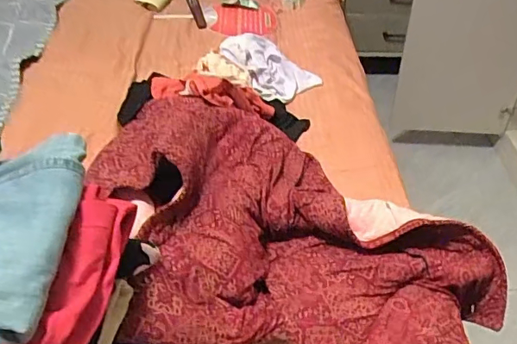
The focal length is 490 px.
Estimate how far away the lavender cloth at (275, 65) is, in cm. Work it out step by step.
Endpoints: (226, 38), (299, 93)
Physical size ≈ 20.8 cm
Apparent size = √((299 − 226)² + (93 − 38)²) = 91 px
Distance from the camera = focal length × physical size / apparent size = 490 × 20.8 / 91 = 112.0 cm
